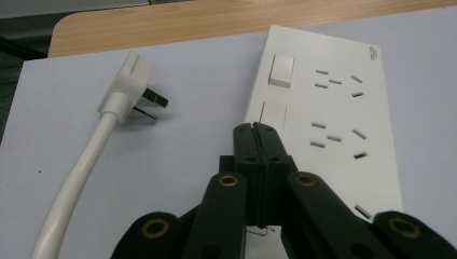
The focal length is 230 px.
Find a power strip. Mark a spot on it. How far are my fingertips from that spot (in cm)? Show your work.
Where the fingertips would meet: pixel (248, 145), depth ≈ 11.4 cm
Power strip: pixel (328, 112), depth ≈ 14.0 cm
Ahead = object depth − fingertip depth = 14.0 − 11.4 = 2.6 cm
Right of the fingertips ≈ 5.0 cm
Down from the fingertips ≈ -1.8 cm
Straight-line distance = √(ahead² + right² + down²) = √(2.6² + 5.0² + (-1.8)²) = 5.9 cm
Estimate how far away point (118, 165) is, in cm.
14.3
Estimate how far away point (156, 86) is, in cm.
17.8
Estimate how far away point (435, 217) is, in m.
0.135
